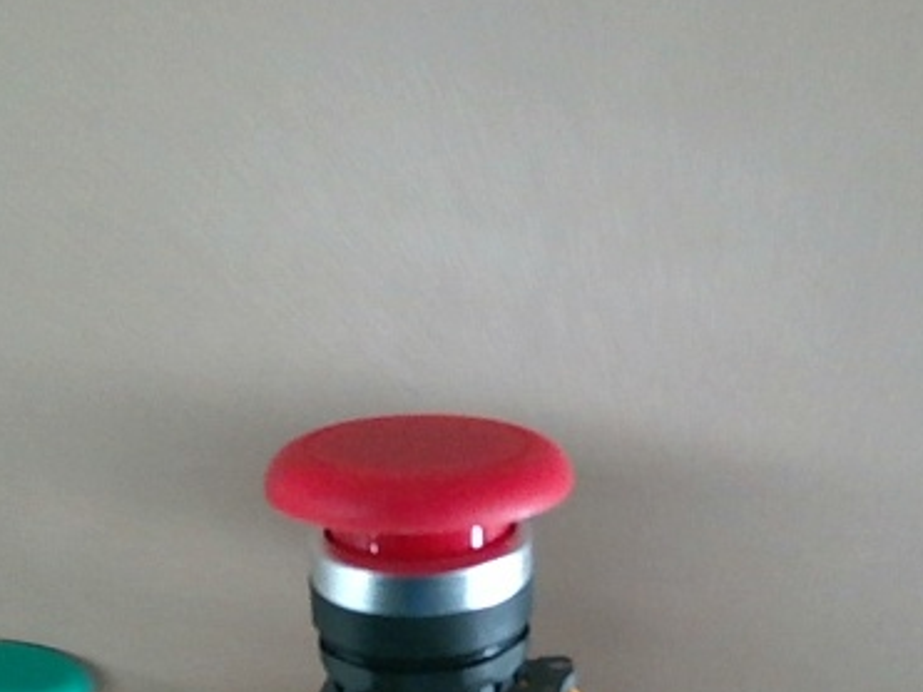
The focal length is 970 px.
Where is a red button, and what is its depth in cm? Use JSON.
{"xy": [416, 494], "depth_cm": 11.4}
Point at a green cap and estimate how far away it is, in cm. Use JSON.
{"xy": [1, 688], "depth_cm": 23.3}
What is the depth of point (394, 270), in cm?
24.5
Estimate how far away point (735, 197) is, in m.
0.24
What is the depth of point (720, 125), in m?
0.24
